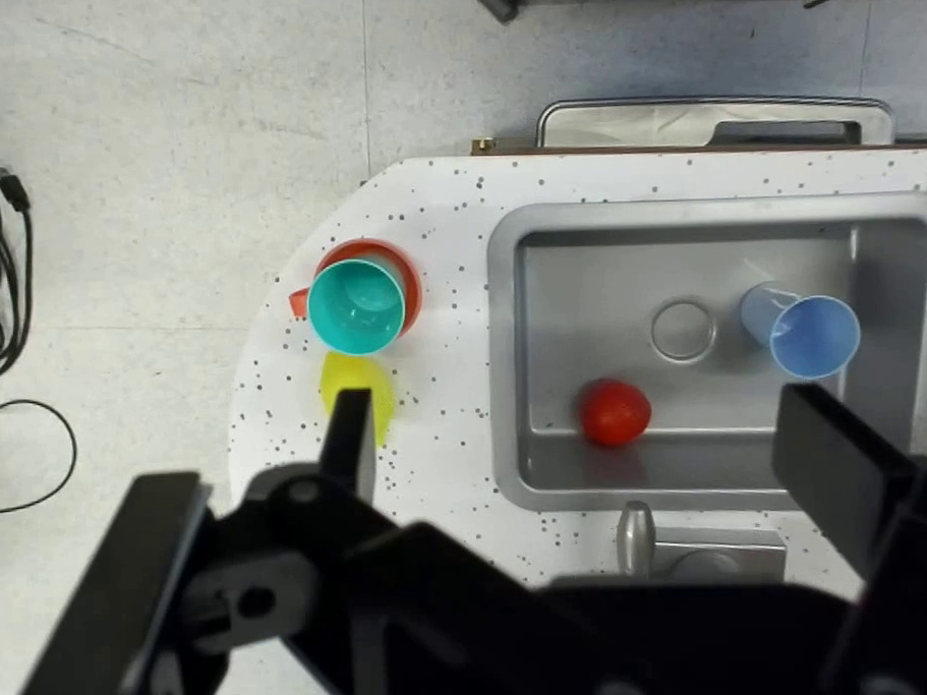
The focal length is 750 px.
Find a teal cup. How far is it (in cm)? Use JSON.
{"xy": [355, 305], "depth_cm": 42.4}
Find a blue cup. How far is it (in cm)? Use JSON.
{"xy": [815, 338], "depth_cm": 40.8}
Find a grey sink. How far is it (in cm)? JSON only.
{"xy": [685, 258], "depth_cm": 47.1}
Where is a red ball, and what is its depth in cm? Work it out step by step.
Location: (615, 411)
Edge pixels: (577, 413), (651, 413)
Apparent size = 651 − 577 = 74 px
Actual size ≈ 4.6 cm
Depth = focal length × actual size ÷ apparent size = 750 × 4.6 ÷ 74 = 46.6 cm
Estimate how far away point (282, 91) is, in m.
0.95
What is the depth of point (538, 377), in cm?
49.4
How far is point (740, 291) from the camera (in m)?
0.47
